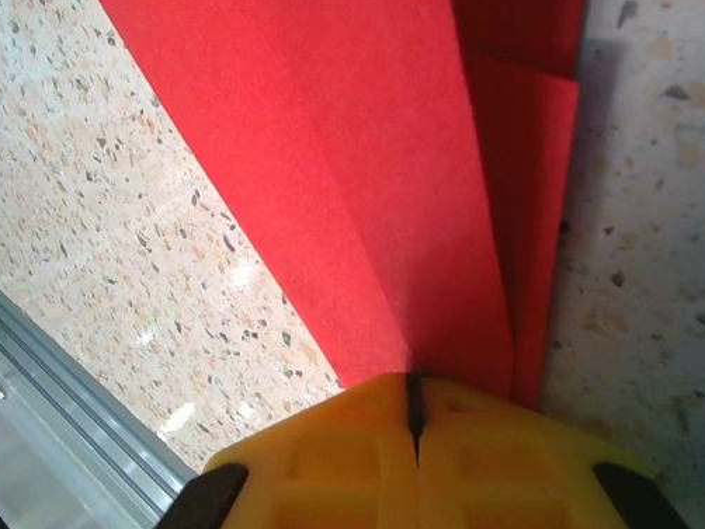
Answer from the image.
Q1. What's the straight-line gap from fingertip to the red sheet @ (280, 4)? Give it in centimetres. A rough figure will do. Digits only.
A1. 7

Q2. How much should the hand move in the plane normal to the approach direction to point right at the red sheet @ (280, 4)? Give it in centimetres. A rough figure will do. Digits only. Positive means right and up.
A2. -2, 6

